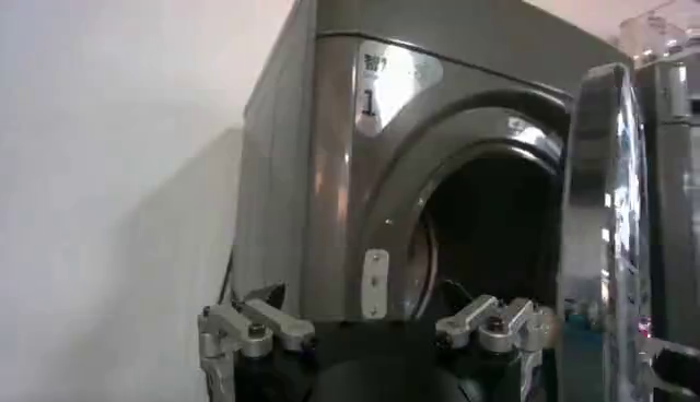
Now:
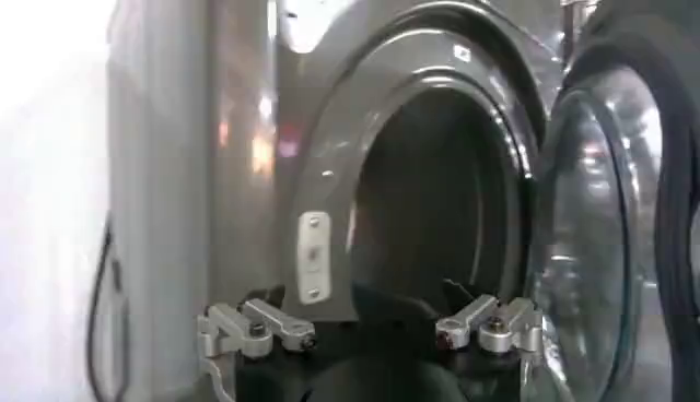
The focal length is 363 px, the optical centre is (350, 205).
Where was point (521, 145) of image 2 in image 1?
hidden
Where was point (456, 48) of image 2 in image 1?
[511, 121]
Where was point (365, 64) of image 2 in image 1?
[426, 139]
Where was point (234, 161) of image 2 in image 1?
[321, 211]
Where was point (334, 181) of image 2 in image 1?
[393, 227]
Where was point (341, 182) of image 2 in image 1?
[399, 228]
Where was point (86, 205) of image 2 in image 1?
[218, 237]
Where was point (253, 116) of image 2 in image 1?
[335, 181]
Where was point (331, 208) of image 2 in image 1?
[390, 247]
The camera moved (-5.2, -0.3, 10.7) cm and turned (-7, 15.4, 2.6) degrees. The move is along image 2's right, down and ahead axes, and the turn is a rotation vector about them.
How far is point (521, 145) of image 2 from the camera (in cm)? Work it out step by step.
Same point in image 1: hidden, so can't triangulate
Estimated depth ~ 59.6 cm
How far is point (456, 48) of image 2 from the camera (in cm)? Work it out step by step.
Same point in image 1: (511, 121)
Lens distortion: small
With the camera's turn undone = (511, 121) rotated by (7, -15.4, -2.6) degrees = (403, 76)
Shift in x = 403 - 456 = -53 px
Pixels from centre = 403 - 350 = 53 px
Depth = (focal length * move right - pixels from centre * move ahead) / shift = (363 * (-5.2) - 53 * 10.7) / (-53) = (-1887.6 - 567.1) / (-53) = -2454.7 / (-53) = 46.3 cm
